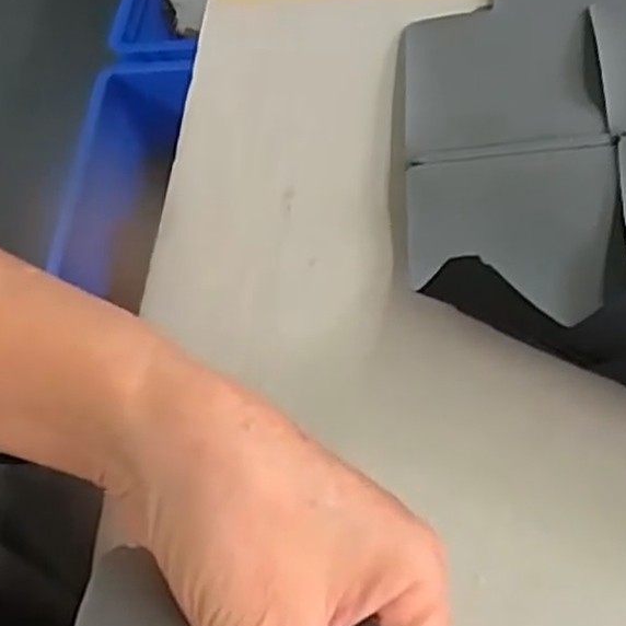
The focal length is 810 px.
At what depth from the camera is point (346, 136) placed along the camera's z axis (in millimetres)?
364

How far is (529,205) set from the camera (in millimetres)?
330

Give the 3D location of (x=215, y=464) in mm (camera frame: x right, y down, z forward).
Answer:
(-25, 38, 212)

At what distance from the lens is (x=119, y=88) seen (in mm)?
1193

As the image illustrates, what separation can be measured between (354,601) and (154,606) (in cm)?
5.7

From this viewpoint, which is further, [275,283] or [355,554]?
[275,283]

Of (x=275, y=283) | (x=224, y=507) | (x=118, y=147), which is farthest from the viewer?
(x=118, y=147)

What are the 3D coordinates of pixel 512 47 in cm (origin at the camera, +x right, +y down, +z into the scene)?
(9.7, -12.9, 37.9)

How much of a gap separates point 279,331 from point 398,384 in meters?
0.054

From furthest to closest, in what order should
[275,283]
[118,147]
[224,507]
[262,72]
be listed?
1. [118,147]
2. [262,72]
3. [275,283]
4. [224,507]

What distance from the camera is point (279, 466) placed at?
217 millimetres

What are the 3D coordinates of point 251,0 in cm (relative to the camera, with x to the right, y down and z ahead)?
(-3.3, -16.7, 42.0)

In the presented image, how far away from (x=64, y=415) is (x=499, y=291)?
14.8cm

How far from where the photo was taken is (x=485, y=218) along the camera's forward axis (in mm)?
335

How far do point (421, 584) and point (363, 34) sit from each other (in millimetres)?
275

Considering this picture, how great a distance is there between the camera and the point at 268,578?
205 mm

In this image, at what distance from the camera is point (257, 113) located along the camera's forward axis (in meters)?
0.374

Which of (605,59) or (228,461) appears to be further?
(605,59)

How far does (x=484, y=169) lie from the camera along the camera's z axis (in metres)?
0.340

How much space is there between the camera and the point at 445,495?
293 mm

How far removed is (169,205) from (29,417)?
0.449 feet

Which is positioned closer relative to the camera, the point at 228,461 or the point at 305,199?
the point at 228,461

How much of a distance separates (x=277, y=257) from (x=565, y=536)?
15.8cm
